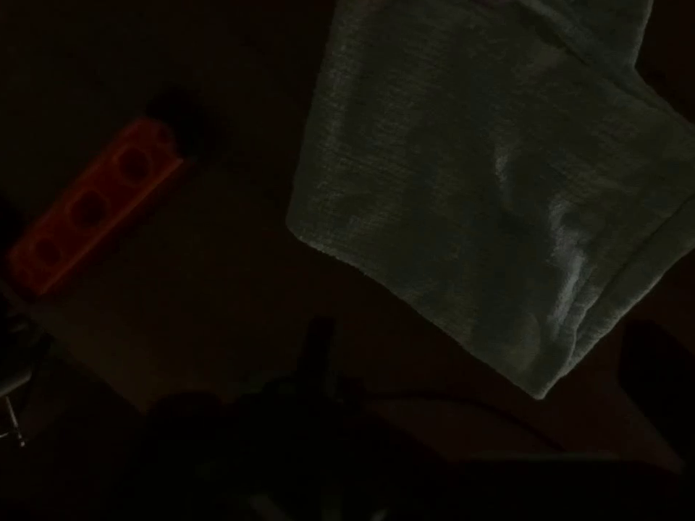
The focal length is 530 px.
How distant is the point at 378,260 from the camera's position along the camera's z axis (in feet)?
1.106

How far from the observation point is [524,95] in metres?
0.282

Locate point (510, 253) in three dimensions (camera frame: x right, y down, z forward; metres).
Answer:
(0.096, -0.004, 0.306)

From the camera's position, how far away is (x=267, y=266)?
39.0cm

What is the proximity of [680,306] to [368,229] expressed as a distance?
7.84 inches

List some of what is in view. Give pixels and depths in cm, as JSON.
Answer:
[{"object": "towel", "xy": [465, 181], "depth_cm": 30.8}]

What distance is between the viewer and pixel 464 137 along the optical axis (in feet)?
0.988

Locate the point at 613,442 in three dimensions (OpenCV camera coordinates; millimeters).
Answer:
(186, 128, 360)

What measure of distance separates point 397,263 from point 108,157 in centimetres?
20.7

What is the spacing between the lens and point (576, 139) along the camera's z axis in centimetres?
28.0

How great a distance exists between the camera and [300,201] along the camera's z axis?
348 mm

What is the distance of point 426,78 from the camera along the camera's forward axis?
29.9cm

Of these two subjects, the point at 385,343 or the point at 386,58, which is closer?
the point at 386,58

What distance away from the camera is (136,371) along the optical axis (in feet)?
1.517

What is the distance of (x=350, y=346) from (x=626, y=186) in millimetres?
214

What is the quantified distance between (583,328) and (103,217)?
328 mm

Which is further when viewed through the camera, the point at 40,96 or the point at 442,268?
the point at 40,96

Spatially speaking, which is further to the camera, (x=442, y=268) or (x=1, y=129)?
(x=1, y=129)
